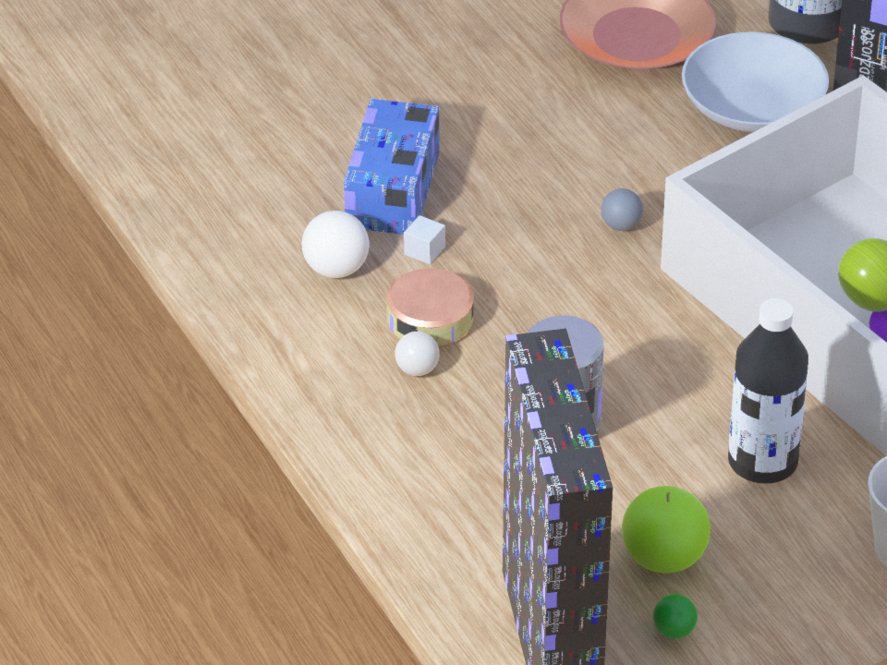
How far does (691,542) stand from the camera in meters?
2.992

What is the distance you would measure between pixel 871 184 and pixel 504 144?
381 mm

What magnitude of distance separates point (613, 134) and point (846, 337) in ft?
1.554

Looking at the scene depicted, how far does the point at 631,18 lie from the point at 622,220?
1.173 feet

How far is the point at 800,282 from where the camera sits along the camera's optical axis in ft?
10.310

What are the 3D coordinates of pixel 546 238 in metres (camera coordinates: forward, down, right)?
(3.368, -0.095, 0.104)

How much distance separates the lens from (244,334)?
3266 millimetres

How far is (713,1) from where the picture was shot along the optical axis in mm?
3651

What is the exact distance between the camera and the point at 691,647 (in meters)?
2.970

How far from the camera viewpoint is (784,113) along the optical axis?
11.500 ft

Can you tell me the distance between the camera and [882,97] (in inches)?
131.54

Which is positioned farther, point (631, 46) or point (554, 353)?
point (631, 46)

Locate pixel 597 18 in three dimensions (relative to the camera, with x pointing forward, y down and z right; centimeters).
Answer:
(362.1, -34.0, 16.7)

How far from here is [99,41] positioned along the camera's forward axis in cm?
360.3

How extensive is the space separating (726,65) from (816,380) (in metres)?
0.492

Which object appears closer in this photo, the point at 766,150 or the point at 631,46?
the point at 766,150

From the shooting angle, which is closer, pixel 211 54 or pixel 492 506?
pixel 492 506
